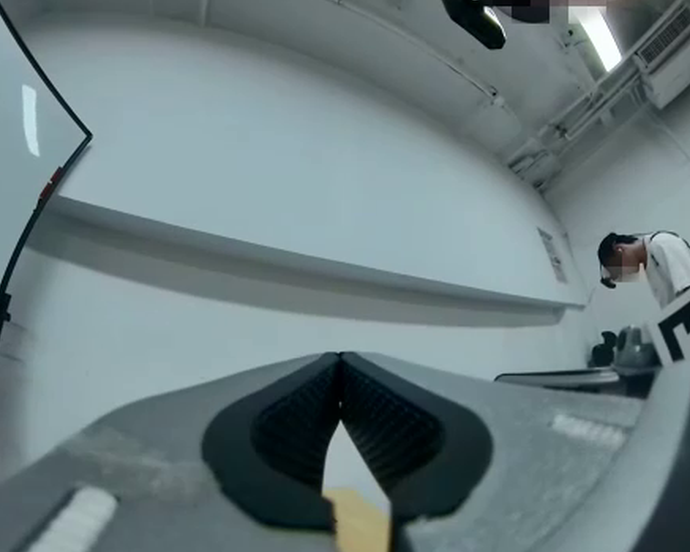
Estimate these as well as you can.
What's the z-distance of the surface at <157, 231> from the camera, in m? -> approx. 0.592 meters
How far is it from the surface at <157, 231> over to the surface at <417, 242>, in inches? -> approx. 37.9 inches
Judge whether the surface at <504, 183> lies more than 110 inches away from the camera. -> no
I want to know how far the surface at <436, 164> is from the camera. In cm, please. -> approx. 135.2 centimeters
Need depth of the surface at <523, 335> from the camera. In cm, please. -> approx. 143.5 centimeters
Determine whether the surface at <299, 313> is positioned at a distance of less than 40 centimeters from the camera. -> no
